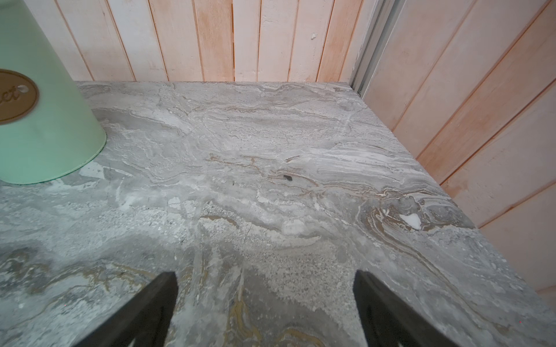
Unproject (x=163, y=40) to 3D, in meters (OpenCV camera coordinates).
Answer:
(-0.185, -0.219, 0.349)

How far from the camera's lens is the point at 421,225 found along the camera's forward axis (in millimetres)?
206

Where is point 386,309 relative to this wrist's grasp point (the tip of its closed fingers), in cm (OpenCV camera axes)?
(4.3, -0.3, -2.4)

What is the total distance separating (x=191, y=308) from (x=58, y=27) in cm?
46.1

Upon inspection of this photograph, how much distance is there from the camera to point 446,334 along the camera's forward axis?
0.15 m

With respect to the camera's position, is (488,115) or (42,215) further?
(488,115)

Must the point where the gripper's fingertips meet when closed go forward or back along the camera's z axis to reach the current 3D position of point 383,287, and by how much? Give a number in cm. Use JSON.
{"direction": "back", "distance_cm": 1.7}

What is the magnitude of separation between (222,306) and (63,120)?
0.751 ft

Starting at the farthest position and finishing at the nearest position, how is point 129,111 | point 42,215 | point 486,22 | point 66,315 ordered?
point 129,111, point 486,22, point 42,215, point 66,315

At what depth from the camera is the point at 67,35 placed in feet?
1.07

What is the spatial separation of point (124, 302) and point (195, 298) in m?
0.05

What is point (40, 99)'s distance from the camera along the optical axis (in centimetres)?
17.4

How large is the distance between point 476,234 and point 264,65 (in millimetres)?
399

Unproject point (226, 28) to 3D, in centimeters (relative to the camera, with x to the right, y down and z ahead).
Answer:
(-7.4, -24.1, 35.1)

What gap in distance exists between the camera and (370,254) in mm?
182

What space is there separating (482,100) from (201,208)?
13.77 inches

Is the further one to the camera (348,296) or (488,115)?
(488,115)

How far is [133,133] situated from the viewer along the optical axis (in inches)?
10.64

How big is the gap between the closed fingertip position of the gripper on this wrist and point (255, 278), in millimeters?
75

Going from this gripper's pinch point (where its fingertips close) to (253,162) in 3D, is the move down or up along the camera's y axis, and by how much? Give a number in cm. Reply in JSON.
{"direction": "up", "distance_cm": 6.0}

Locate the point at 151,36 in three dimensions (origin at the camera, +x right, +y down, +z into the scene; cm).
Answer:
(-20.4, -22.3, 34.3)

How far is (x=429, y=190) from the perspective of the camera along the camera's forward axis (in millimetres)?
243

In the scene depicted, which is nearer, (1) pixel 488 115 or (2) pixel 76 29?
(1) pixel 488 115

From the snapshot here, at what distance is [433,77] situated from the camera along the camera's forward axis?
0.29 metres

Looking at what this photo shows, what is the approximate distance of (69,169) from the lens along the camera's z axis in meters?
0.22

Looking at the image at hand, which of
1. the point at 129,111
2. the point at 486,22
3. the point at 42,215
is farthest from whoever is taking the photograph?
the point at 129,111

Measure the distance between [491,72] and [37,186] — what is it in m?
0.52
